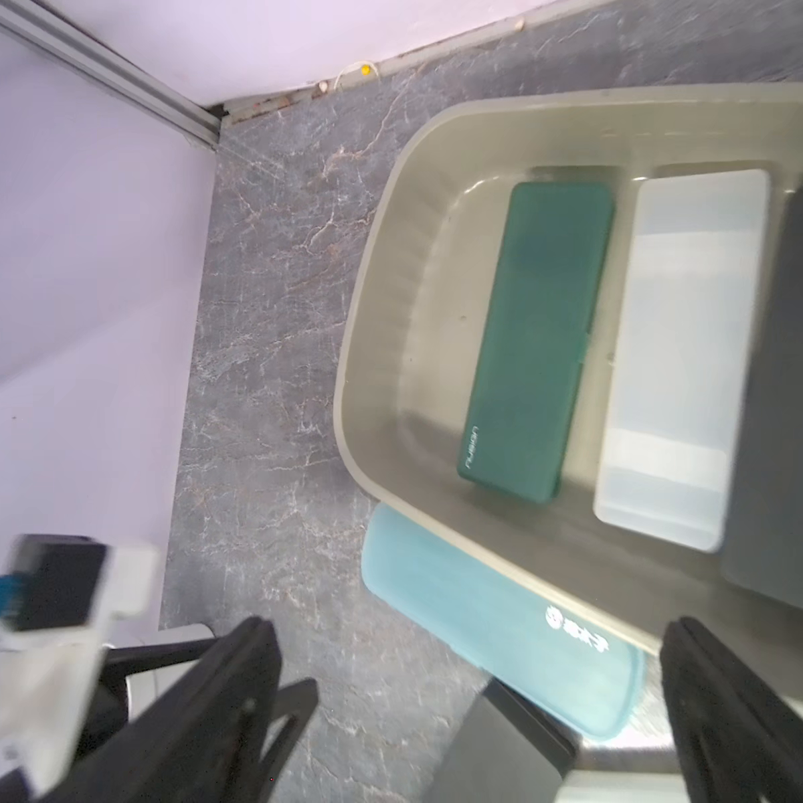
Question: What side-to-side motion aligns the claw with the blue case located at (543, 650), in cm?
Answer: 5 cm to the right

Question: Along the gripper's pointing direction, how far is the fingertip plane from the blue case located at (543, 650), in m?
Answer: 0.13 m

